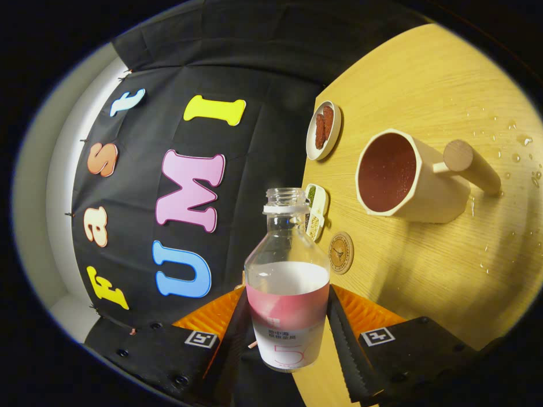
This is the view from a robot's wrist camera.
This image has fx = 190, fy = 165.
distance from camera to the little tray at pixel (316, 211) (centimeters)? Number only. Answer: 47.4
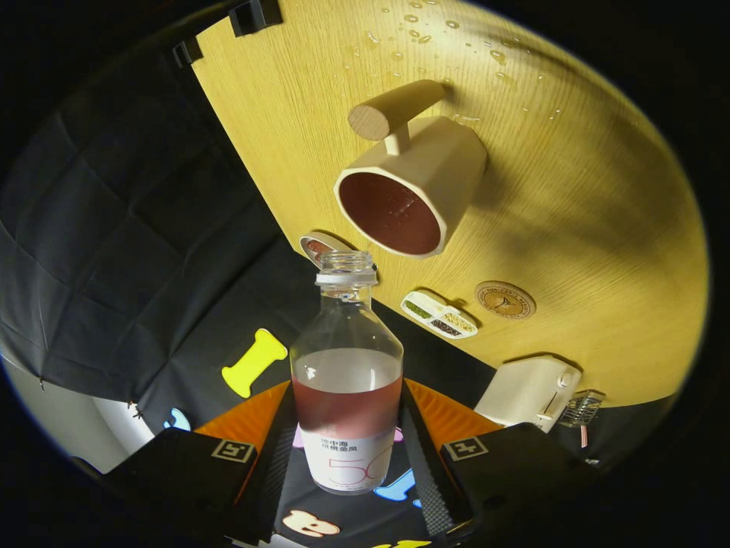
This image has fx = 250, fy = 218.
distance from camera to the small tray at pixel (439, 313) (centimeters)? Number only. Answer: 45.7
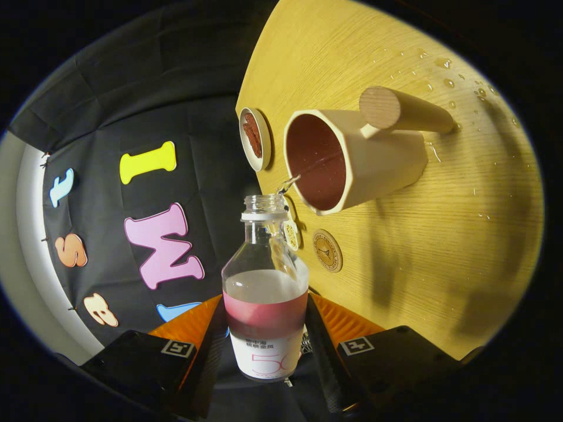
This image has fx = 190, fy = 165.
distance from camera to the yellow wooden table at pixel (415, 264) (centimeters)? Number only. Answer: 17.2
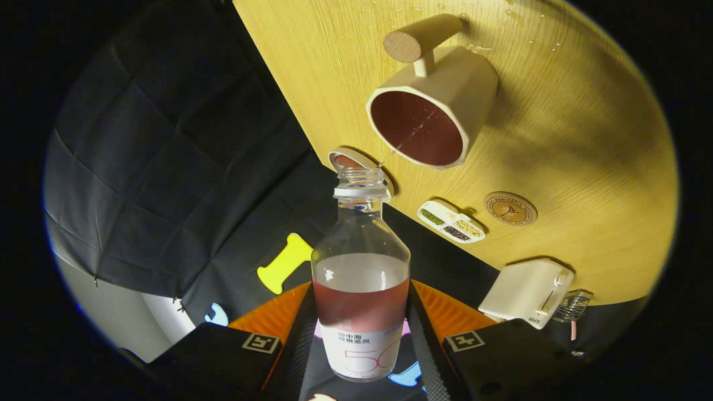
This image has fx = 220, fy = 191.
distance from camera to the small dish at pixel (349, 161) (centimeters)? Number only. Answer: 55.7
